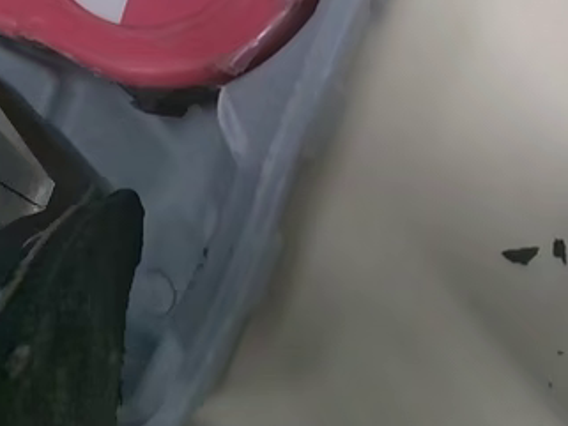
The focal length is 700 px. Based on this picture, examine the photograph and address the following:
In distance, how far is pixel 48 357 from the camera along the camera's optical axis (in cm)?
7.0

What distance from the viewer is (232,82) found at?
101 mm

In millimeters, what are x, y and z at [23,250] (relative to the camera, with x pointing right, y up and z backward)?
(-26, -4, -72)

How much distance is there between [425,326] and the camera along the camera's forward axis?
11.4cm

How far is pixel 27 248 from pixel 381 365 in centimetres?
6.5

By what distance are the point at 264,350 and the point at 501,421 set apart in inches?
1.57

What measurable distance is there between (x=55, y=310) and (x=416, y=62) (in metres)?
0.07

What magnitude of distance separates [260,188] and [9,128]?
0.148ft

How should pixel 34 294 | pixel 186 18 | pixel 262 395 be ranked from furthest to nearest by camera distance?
1. pixel 262 395
2. pixel 186 18
3. pixel 34 294

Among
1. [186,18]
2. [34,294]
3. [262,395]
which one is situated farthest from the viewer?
[262,395]

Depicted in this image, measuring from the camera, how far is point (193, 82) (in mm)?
104

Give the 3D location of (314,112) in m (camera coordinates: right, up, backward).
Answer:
(0.004, 0.015, -0.100)

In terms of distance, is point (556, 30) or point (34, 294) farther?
point (556, 30)

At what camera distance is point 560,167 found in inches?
4.21

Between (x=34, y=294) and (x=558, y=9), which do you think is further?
(x=558, y=9)

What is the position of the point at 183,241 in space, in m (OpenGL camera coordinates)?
(-0.016, -0.005, -0.117)

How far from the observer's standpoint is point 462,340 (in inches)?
4.42

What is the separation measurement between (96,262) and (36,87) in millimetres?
55

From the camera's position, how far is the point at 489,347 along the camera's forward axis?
11.1 centimetres

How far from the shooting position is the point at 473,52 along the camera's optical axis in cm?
11.1

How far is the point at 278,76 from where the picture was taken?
0.324ft
